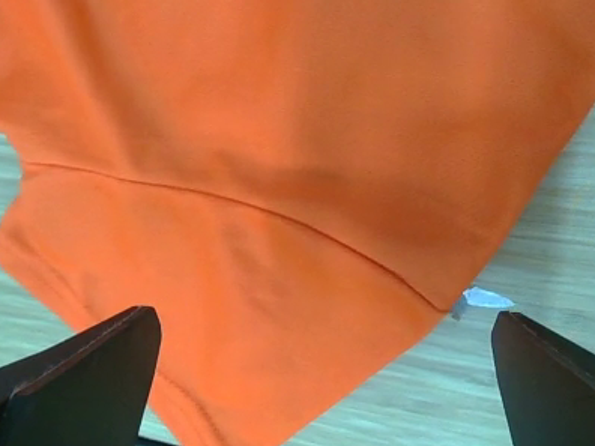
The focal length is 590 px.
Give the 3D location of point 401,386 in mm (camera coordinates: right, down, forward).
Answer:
(39, 62, 217)

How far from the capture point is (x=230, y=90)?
0.215m

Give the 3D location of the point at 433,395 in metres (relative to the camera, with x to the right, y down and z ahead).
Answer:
(0.051, 0.064, 0.213)

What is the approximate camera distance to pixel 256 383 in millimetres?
242

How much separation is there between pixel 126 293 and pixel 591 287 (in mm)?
184

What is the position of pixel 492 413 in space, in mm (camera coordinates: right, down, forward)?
(71, 69, 206)

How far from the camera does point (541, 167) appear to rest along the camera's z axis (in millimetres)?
180

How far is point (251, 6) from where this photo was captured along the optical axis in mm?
205

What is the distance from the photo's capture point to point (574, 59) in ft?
0.559

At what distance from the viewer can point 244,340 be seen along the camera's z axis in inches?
9.42

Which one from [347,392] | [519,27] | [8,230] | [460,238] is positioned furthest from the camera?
[8,230]

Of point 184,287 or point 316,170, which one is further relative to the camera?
point 184,287

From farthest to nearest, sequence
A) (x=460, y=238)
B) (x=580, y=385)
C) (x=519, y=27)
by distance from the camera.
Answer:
(x=460, y=238), (x=519, y=27), (x=580, y=385)

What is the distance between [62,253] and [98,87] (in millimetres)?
77

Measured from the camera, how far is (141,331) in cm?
13.9

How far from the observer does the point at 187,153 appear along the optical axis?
22.8 centimetres

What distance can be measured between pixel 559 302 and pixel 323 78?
0.108m

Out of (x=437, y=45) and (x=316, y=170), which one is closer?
(x=437, y=45)

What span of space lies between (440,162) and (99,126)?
0.136 meters

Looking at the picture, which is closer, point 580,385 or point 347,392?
point 580,385

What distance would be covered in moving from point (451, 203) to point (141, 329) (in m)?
0.108

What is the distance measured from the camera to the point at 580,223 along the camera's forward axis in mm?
180

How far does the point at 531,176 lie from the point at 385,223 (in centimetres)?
5.0
